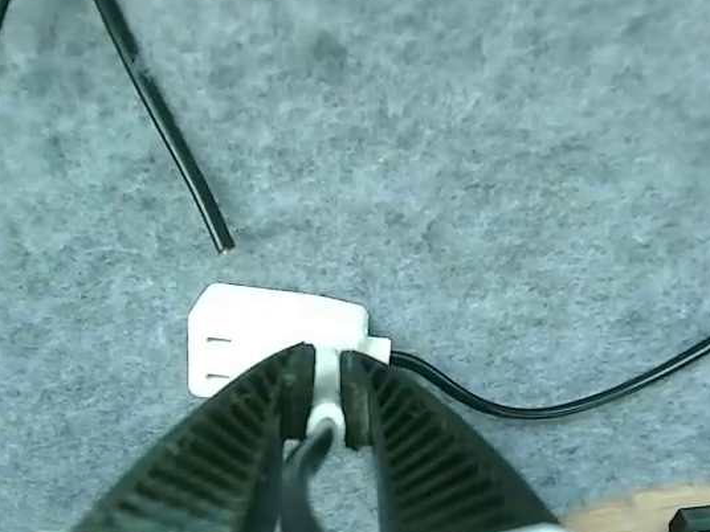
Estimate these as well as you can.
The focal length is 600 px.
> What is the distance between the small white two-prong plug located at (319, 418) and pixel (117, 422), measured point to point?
110 millimetres
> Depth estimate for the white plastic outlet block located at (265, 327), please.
166 millimetres
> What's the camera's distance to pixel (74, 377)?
194 millimetres
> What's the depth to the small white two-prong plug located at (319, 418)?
118 millimetres
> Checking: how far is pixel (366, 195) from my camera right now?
164 millimetres
